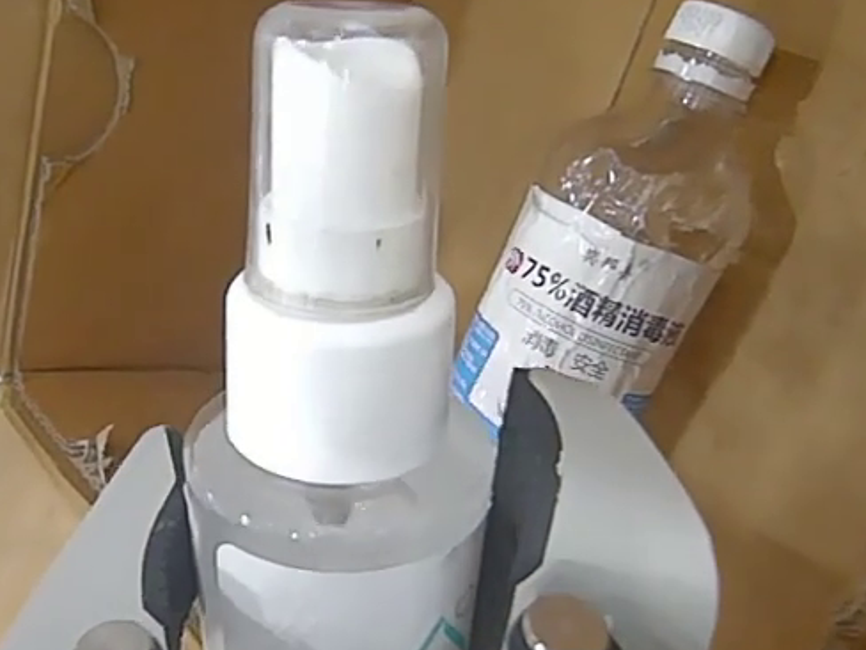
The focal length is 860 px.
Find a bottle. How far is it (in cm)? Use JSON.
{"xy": [341, 471], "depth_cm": 9.1}
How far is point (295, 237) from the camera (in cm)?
8.1
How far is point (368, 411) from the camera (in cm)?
8.8
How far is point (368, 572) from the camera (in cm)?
9.2
